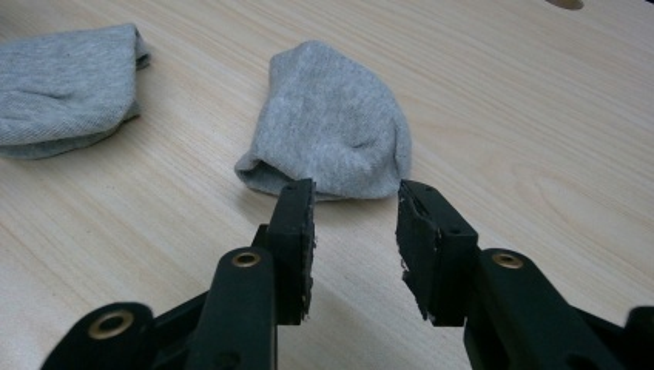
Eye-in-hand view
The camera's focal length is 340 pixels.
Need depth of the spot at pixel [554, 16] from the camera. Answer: 30.6 cm
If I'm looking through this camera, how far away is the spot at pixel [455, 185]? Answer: 17.7 cm
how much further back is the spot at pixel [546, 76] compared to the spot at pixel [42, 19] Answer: 4.9 cm
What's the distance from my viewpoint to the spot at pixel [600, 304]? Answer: 15.1 cm
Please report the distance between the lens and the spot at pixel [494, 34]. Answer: 27.1 cm
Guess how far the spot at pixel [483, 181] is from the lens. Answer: 18.2 cm
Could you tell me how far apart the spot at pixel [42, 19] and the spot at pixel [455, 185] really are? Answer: 26.0 cm
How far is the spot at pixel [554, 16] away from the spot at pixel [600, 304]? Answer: 27.4 cm
